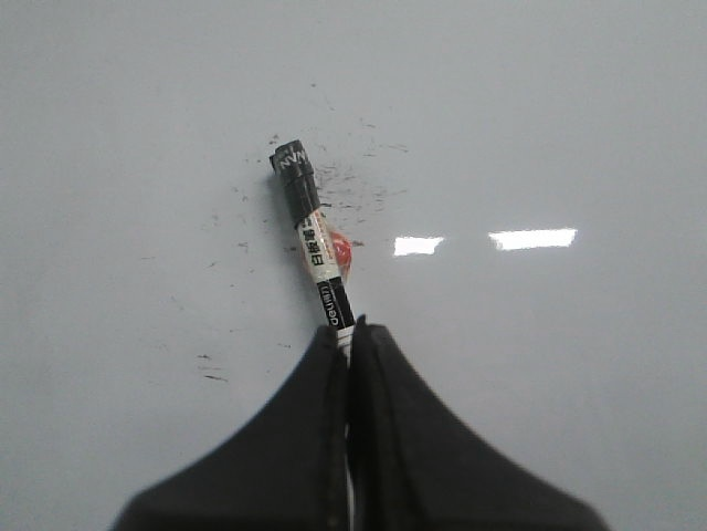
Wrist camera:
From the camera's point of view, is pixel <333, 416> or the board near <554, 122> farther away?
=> The board near <554, 122>
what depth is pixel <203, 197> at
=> Approx. 33.1 centimeters
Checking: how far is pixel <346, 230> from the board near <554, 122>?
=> Approx. 14.3 centimeters
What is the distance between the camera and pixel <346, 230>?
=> Approx. 32.8 centimeters
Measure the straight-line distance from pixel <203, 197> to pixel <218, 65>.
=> Approx. 8.3 centimeters
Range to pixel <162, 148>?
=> Approx. 33.5 centimeters
